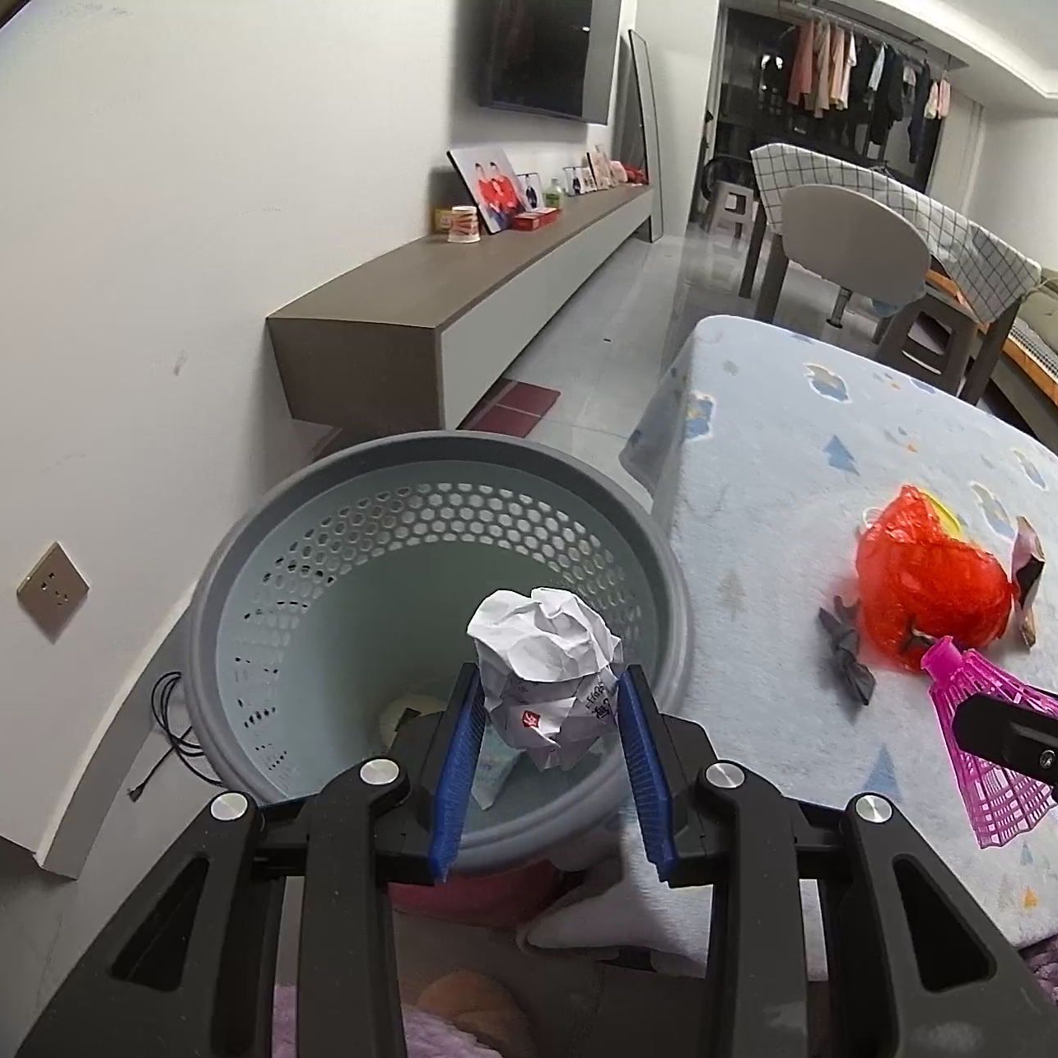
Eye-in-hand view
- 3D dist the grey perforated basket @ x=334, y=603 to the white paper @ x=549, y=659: 0.291 m.
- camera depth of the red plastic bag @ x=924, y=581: 0.247 m.
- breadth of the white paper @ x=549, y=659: 0.033 m.
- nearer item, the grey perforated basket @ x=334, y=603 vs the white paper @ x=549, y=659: The white paper.
